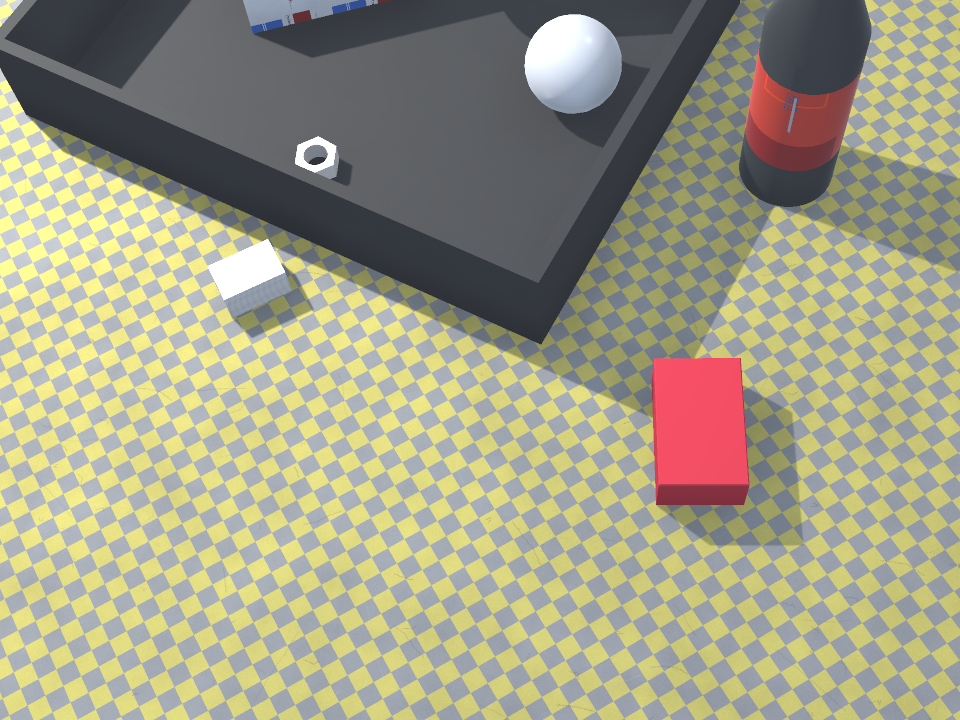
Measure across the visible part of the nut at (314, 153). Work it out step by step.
Actual span ≈ 2.9 cm
Endpoints: (298, 146), (337, 163)
Span in pixels = √((337 − 298)² + (163 − 146)²) = 43 px
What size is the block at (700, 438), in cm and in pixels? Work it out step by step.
Actual span ≈ 8.5 cm
Endpoints: (697, 358), (703, 504)
Span in pixels = √((703 − 697)² + (504 − 358)²) = 146 px
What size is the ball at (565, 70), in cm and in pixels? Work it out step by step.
Actual span ≈ 6.2 cm
Endpoints: (538, 98), (607, 29)
Span in pixels = √((607 − 538)² + (98 − 29)²) = 98 px
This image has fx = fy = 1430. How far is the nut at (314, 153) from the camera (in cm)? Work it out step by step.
Depth = focal length × actual span / span in pixels = 1430 × 2.9 / 43 = 96.4 cm
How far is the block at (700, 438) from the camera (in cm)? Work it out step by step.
Depth = focal length × actual span / span in pixels = 1430 × 8.5 / 146 = 83.3 cm
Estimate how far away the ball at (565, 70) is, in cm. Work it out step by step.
Depth = focal length × actual span / span in pixels = 1430 × 6.2 / 98 = 90.5 cm
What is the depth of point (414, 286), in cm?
90.1
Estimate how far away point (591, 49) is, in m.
0.90
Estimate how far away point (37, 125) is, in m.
0.98
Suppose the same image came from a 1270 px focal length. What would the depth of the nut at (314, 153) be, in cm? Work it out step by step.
Depth = focal length × actual span / span in pixels = 1270 × 2.9 / 43 = 85.7 cm
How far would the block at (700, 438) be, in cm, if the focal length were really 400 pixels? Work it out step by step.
Depth = focal length × actual span / span in pixels = 400 × 8.5 / 146 = 23.3 cm
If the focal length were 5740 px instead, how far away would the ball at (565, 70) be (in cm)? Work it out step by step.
Depth = focal length × actual span / span in pixels = 5740 × 6.2 / 98 = 363.1 cm
